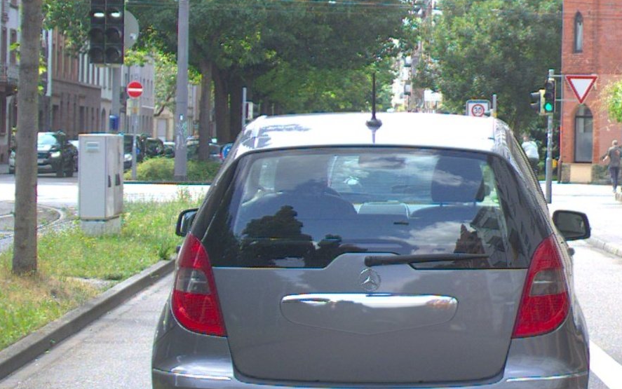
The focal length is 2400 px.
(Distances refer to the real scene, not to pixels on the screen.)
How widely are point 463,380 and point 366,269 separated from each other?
561 millimetres

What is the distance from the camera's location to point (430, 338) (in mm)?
9060

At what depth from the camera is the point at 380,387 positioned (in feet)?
29.7

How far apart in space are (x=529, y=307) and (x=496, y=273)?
0.18m

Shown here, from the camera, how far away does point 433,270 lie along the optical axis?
9081 millimetres

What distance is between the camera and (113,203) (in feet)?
103

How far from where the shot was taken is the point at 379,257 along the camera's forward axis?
9104mm

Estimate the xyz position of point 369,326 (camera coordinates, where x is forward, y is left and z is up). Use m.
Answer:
(9.10, -0.22, -0.50)

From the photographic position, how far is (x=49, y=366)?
16021 millimetres

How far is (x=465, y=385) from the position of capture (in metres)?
9.05

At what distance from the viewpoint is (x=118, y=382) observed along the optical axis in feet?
48.6

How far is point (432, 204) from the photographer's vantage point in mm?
9065

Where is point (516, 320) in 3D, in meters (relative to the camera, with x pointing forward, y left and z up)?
(9.08, -0.78, -0.48)

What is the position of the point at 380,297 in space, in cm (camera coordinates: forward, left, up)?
(909, -26, -39)
